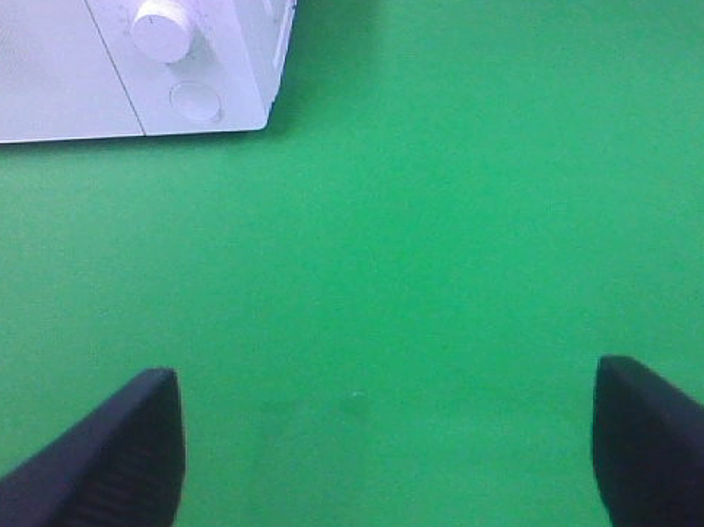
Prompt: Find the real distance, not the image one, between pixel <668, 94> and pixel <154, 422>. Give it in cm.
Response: 52.5

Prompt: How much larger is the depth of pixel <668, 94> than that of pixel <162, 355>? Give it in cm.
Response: 9.5

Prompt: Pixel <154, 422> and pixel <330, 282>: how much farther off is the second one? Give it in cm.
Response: 35.3

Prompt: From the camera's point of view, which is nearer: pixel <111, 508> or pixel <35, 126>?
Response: pixel <111, 508>

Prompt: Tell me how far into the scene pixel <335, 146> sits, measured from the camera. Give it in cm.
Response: 53.5

